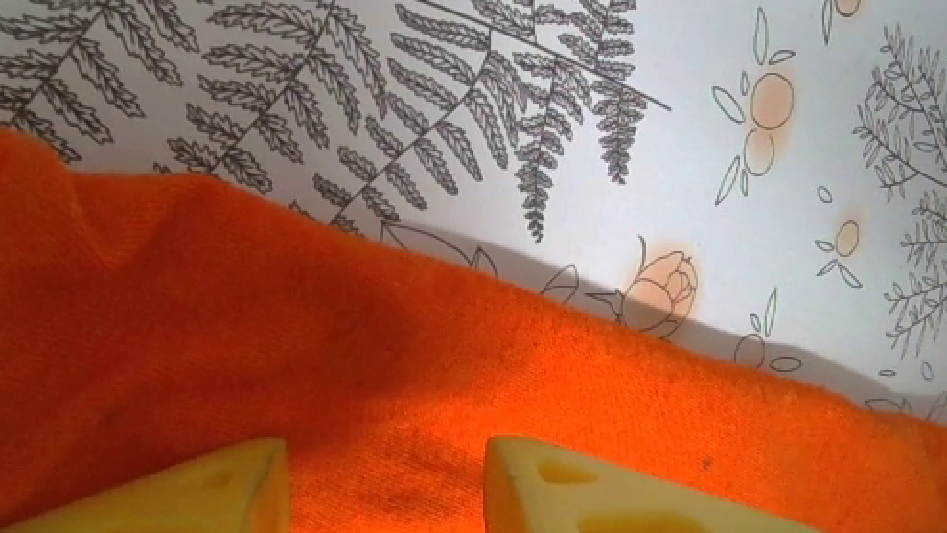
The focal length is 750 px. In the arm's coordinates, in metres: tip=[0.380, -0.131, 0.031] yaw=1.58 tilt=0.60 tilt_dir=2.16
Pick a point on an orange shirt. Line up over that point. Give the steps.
Orange shirt: at (332, 390)
Spot straight below the gripper: (368, 452)
Gap right in the picture ~ -0.005 m
Gap up in the picture ~ 0.009 m
Picture right, in the arm's axes = (cos(yaw), sin(yaw)) = (cos(1.58), sin(1.58)) = (-0.009, 1.000)
Picture up, in the arm's axes = (-sin(yaw), cos(yaw)) = (-1.000, -0.009)
Move = gap right * picture right + gap up * picture up = -0.005 * (-0.009, 1.000) + 0.009 * (-1.000, -0.009) = (-0.009, -0.005) m
New position = tip + move = (0.380, -0.131) + (-0.009, -0.005) = (0.371, -0.136) m
Distance to move = sqrt((-0.009)**2 + (-0.005)**2) = 0.010 m
Already lined up (within 0.02 m)? 0.010 < 0.02, so yes
